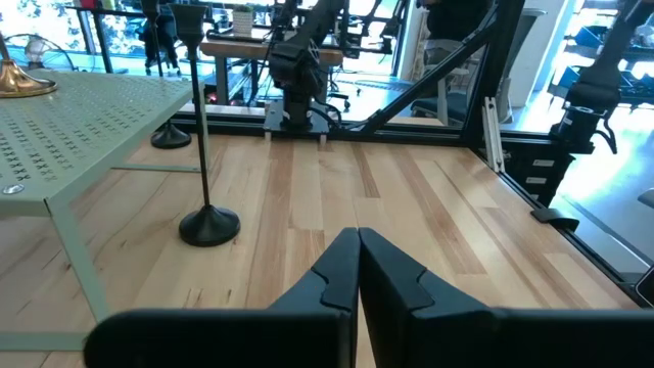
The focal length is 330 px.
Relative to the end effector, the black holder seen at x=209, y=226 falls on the left.
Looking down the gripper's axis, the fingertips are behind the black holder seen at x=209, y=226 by 9.8 in.
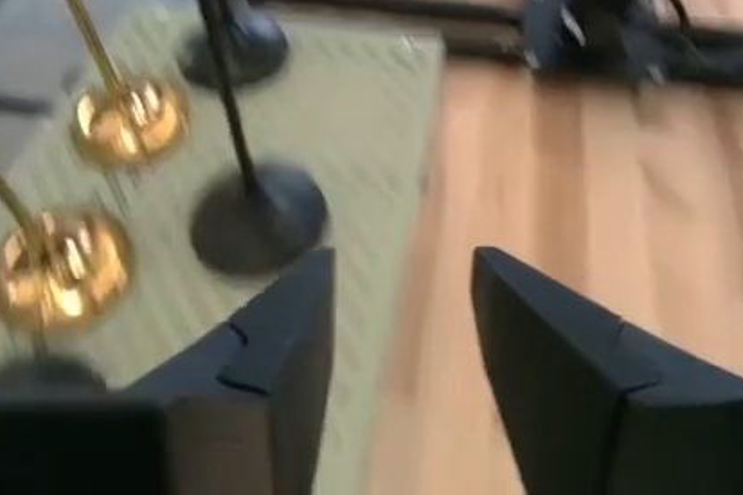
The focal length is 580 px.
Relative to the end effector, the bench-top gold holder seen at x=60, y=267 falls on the left.
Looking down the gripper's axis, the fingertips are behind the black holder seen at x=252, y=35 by 10.4 in.
